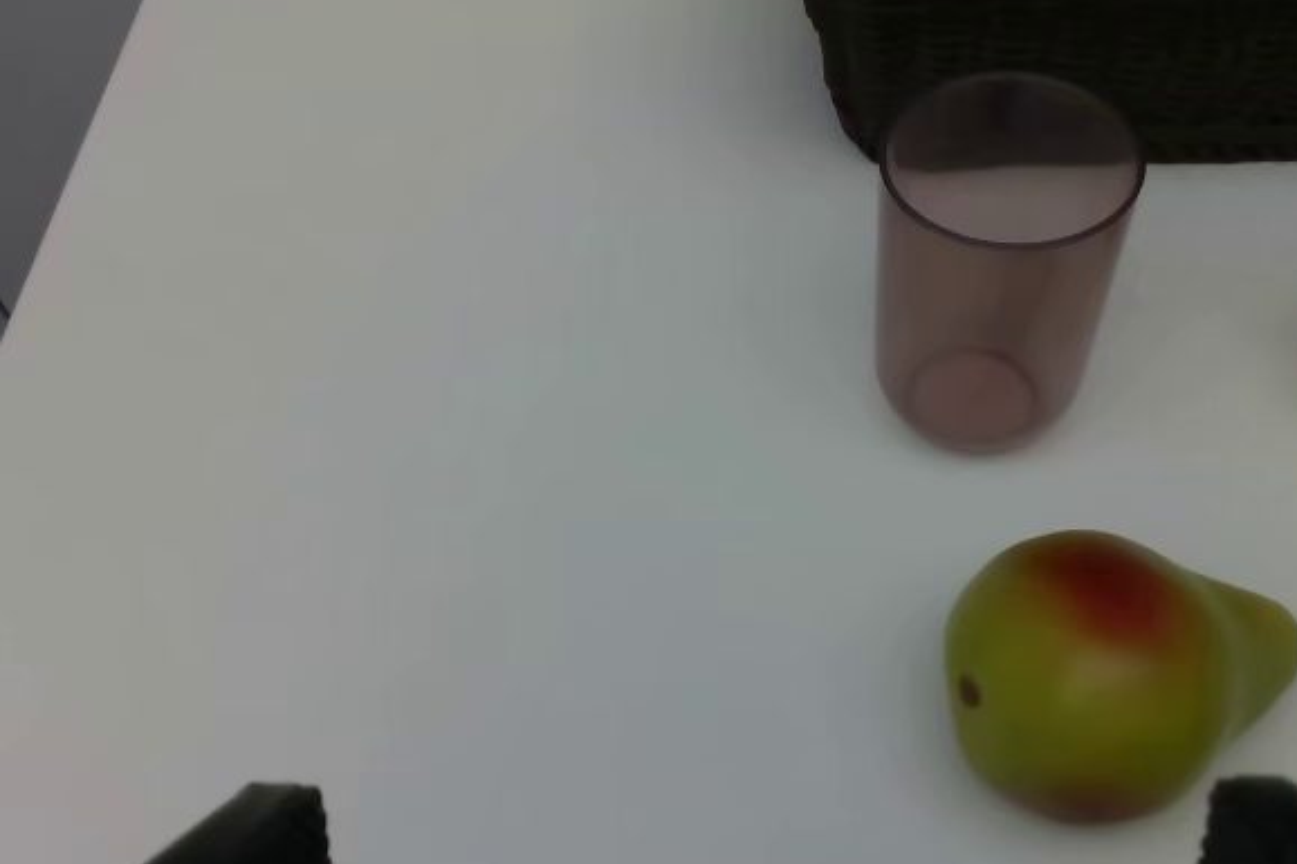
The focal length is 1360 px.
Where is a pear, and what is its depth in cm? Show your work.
Location: (1100, 674)
Opposite edges: (951, 621), (1230, 738)
Span in pixels = √((1230 - 951)² + (738 - 621)²) = 303 px
Actual span ≈ 7.1 cm
Distance from the camera = focal length × actual span / span in pixels = 1360 × 7.1 / 303 = 31.9 cm
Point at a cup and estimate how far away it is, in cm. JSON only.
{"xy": [1004, 256], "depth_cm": 34.9}
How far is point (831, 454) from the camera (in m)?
0.433
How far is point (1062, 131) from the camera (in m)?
0.377
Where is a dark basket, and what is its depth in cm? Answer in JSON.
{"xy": [1167, 70], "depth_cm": 45.8}
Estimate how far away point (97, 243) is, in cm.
48.2
